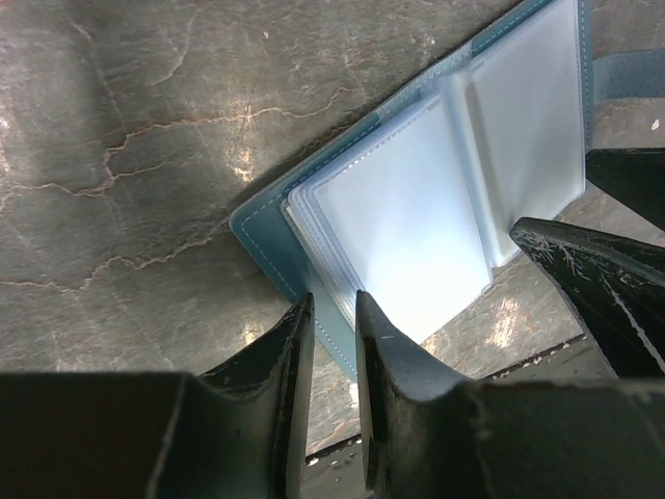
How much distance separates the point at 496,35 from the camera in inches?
5.57

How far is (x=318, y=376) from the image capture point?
176 millimetres

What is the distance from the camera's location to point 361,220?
0.459 ft

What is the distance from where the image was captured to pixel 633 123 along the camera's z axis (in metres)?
0.21

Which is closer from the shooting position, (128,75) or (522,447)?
(522,447)

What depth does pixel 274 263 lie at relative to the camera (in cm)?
13.8

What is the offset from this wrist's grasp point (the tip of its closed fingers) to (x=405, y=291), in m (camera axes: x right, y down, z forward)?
(0.029, -0.003, 0.016)

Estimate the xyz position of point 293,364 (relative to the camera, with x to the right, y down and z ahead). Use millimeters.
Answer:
(-10, 24, 87)

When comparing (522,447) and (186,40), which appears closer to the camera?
(522,447)

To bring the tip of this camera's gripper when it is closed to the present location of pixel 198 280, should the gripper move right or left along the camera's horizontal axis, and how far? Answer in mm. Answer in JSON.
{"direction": "left", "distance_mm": 42}

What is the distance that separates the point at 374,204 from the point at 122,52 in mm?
84

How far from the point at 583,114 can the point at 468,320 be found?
0.11 metres

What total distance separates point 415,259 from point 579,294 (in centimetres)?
7.0

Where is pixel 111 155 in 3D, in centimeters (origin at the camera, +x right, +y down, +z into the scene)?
(-5.8, -2.4, 10.3)

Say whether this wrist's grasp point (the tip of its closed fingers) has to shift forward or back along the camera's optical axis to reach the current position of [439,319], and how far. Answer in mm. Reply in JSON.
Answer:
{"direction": "forward", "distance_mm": 34}

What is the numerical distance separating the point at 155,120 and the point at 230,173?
0.080 feet

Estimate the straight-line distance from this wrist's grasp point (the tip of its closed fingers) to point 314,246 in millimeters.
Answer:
25

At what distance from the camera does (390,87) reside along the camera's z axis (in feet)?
0.44

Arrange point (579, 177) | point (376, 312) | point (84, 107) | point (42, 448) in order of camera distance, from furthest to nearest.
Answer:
point (579, 177)
point (376, 312)
point (84, 107)
point (42, 448)

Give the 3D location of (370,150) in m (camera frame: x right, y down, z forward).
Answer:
(0.010, -0.032, 0.131)

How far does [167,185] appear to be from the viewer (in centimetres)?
11.2

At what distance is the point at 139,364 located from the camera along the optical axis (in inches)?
5.16

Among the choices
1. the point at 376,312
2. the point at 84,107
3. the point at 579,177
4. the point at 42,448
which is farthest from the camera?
the point at 579,177

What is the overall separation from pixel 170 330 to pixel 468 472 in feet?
0.39

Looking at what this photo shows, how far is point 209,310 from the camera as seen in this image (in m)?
0.14

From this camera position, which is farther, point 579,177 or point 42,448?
point 579,177

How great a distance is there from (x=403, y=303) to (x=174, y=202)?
3.82 inches
